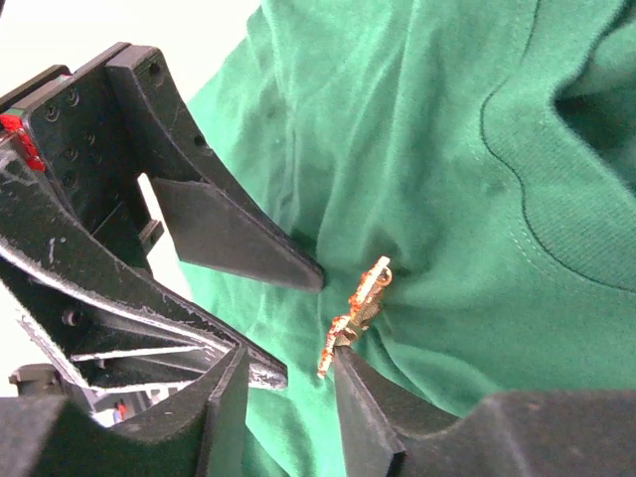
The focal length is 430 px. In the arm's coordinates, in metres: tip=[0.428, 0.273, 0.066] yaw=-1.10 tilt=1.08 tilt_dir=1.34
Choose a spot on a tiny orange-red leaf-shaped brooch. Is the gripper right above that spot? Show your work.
Tiny orange-red leaf-shaped brooch: pixel (350, 325)
Where the gripper would land: (374, 327)
Gap right in the image ≈ -0.002 m
Gap up in the image ≈ 0.003 m
Image right, in the arm's axes = (cos(yaw), sin(yaw)) = (cos(-1.10), sin(-1.10)) = (0.454, -0.891)
Image up, in the arm's axes = (-sin(yaw), cos(yaw)) = (0.891, 0.454)
Move = gap right × image right + gap up × image up = -0.002 × (0.454, -0.891) + 0.003 × (0.891, 0.454) = (0.002, 0.003) m
Target = tip + move = (0.428, 0.273) + (0.002, 0.003) = (0.430, 0.276) m
Distance to move = √(0.002² + 0.003²) = 0.004 m
Lined up (within 0.02 m)? 0.004 < 0.02, so yes
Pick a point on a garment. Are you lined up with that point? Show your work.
Garment: pixel (464, 136)
Where the gripper would land: (374, 327)
Gap right in the image ≈ 0.037 m
Gap up in the image ≈ 0.070 m
Image right, in the arm's axes = (cos(yaw), sin(yaw)) = (cos(-1.10), sin(-1.10)) = (0.454, -0.891)
Image up, in the arm's axes = (-sin(yaw), cos(yaw)) = (0.891, 0.454)
Move = gap right × image right + gap up × image up = 0.037 × (0.454, -0.891) + 0.070 × (0.891, 0.454) = (0.079, -0.001) m
Target = tip + move = (0.428, 0.273) + (0.079, -0.001) = (0.507, 0.272) m
Distance to move = √(0.079² + (-0.001)²) = 0.079 m
Lined up (within 0.02 m)? 0.079 ≥ 0.02, so no
